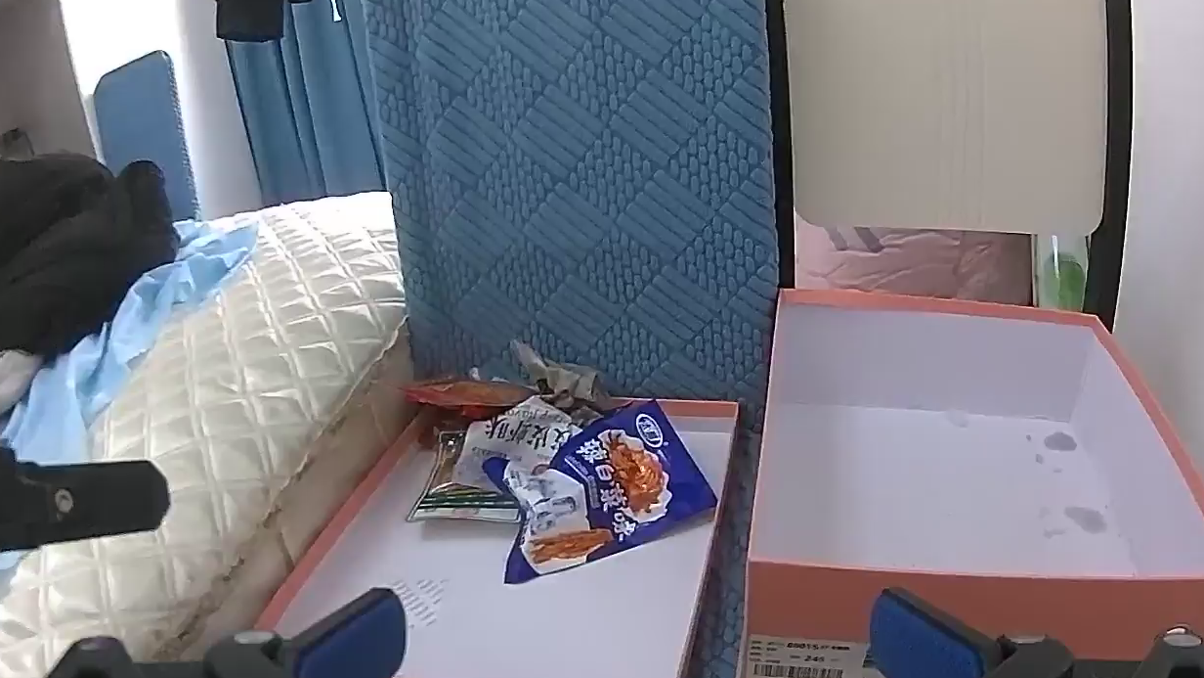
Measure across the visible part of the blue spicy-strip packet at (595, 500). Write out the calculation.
Real size ≈ 10.6 cm
Edge pixels: (571, 438), (615, 552)
Apparent size = √((615 - 571)² + (552 - 438)²) = 122 px
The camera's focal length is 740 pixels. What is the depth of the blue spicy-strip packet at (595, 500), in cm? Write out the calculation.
Depth = focal length × real size / apparent size = 740 × 10.6 / 122 = 64.3 cm
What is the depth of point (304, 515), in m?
0.565
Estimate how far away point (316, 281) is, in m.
0.729
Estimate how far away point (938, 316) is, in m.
0.637
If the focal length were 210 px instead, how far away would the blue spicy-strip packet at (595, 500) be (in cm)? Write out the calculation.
Depth = focal length × real size / apparent size = 210 × 10.6 / 122 = 18.2 cm
